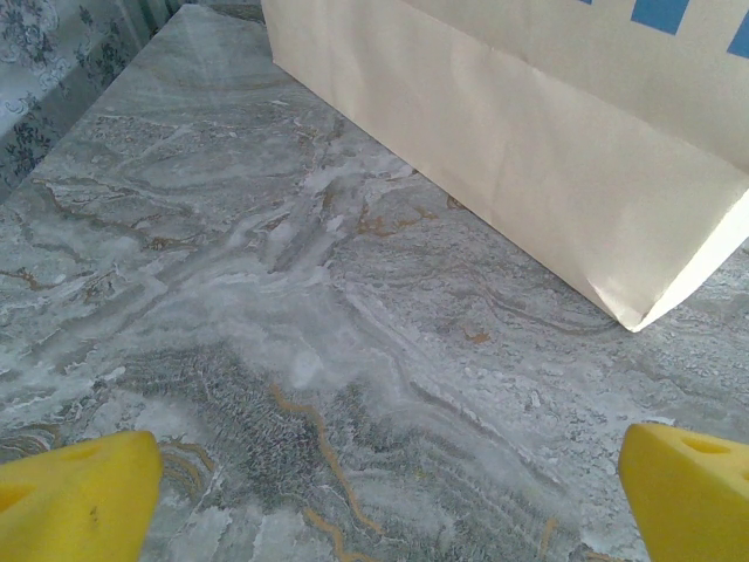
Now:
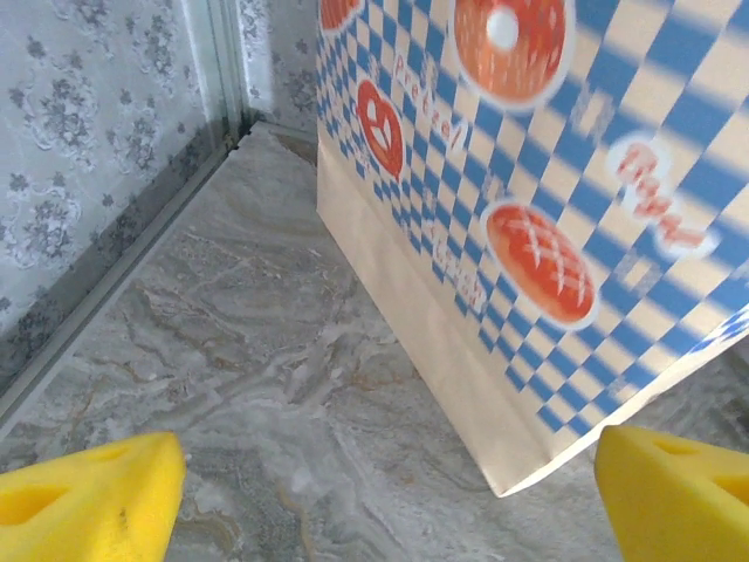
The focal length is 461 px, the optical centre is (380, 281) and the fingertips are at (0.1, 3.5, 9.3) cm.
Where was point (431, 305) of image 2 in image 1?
[453, 42]
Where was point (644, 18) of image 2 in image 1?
out of view
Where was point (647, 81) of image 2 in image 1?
out of view
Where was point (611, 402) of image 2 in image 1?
out of view
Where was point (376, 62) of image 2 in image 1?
out of view
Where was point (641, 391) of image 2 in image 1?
out of view
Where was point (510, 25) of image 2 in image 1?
out of view
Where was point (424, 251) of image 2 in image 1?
out of view
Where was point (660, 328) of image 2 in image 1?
out of view
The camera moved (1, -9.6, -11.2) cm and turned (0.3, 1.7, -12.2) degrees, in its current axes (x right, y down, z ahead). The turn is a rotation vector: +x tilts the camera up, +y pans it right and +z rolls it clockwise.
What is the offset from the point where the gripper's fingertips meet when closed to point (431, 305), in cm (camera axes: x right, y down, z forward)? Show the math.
In image 1: (453, 42)
Lens distortion: small
Corrected for the turn = (453, 42) rotated by (-0.3, -1.7, 12.2) degrees = (487, 66)
Parallax in y = 66 − 305 = -239 px
Pixels from centre = 66 − 281 = -215 px
Depth = (focal length × move down − pixels from centre × move ahead) / parallax = (461 × (-9.6) − (-215) × (-11.2)) / (-239) = (-4425.6 − 2408) / (-239) = -6833.6 / (-239) = 28.6 cm
Right of the camera = (x − centre x) × depth / focal length = (431 − 380) × 28.6 / 461 = 3.2 cm
Down from the camera = (y − centre y) × depth / focal length = (305 − 281) × 28.6 / 461 = 1.5 cm
Offset = (right, down, depth) − fingertips = (3.2, 1.5, 28.6) − (0.1, 3.5, 9.3) = (3.1, -2.0, 19.3) cm
Between the fingers? no
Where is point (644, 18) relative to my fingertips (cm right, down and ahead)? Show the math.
In image 1: out of view, so can't triangulate
Depth ≈ 10.6 cm
Right of the camera ≈ 6.2 cm
Down from the camera ≈ -6.2 cm
Offset = (right, down, depth) − fingertips = (6.2, -6.2, 10.6) − (0.1, 3.5, 9.3) = (6.1, -9.7, 1.3) cm
Between the fingers? no
